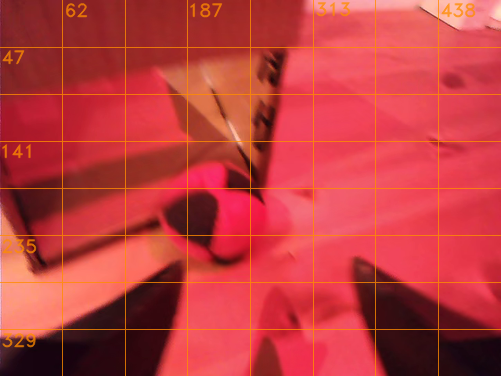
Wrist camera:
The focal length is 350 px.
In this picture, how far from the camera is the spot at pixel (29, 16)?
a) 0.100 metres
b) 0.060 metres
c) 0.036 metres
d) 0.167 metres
a) 0.100 metres
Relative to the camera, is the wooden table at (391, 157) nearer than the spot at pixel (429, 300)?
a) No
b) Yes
a) No
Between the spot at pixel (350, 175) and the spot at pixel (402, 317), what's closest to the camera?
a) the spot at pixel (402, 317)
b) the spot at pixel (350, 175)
a) the spot at pixel (402, 317)
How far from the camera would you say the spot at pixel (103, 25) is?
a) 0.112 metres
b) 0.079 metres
a) 0.112 metres
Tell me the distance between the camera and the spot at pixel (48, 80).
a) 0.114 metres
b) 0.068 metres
a) 0.114 metres
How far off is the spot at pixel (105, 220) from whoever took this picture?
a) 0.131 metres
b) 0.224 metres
b) 0.224 metres
